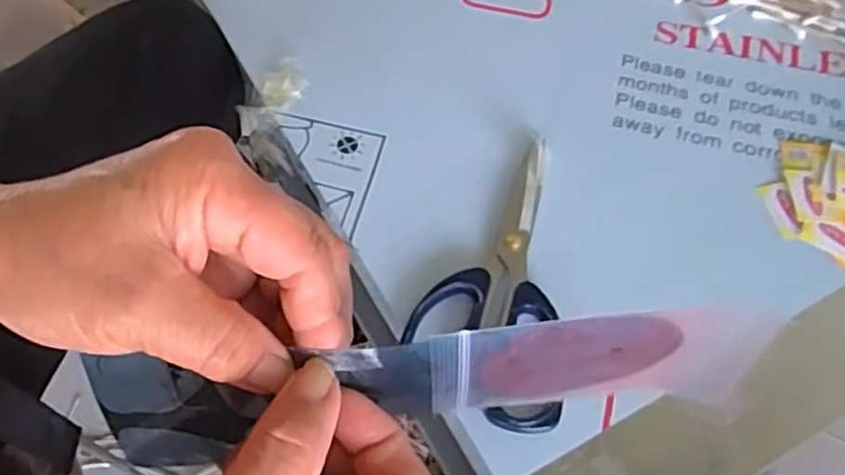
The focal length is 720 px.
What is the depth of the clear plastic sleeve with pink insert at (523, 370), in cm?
23.7
